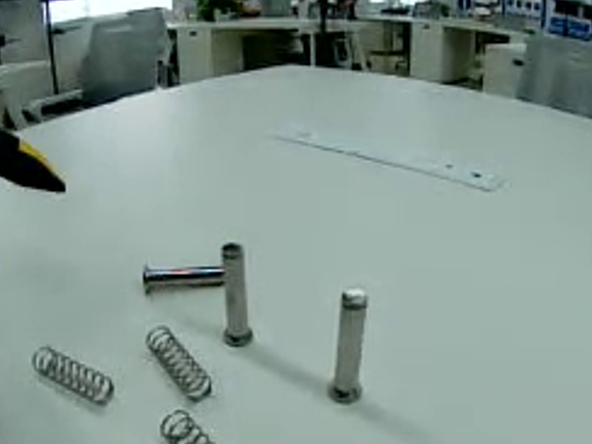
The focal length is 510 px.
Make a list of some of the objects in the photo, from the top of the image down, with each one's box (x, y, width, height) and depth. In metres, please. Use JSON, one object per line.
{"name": "white desk", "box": [170, 17, 187, 68], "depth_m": 3.627}
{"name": "white ruler", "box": [277, 126, 225, 66], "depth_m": 0.530}
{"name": "silver metal pin", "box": [221, 243, 31, 104], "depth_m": 0.293}
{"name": "silver metal pin", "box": [143, 267, 83, 27], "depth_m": 0.344}
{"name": "silver metal pin", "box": [330, 289, 36, 114], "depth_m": 0.251}
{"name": "metal spring", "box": [146, 325, 65, 75], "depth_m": 0.286}
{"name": "metal spring", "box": [32, 347, 82, 58], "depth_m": 0.259}

